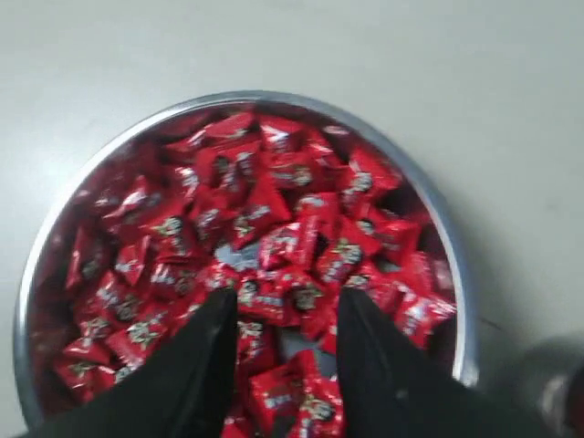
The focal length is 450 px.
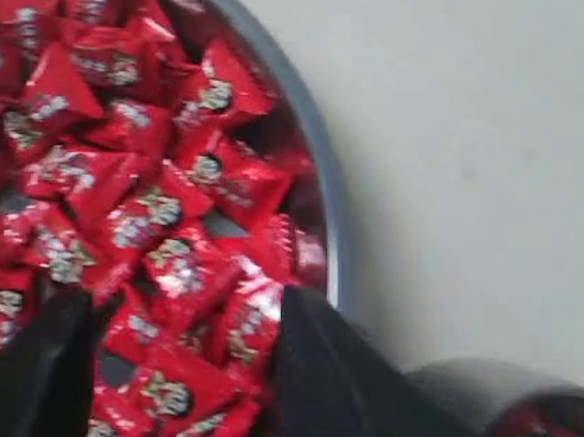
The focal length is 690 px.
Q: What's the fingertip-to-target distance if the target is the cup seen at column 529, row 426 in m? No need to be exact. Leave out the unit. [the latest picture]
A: 0.13
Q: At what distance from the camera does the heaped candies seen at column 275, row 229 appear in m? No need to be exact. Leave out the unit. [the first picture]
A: 0.26
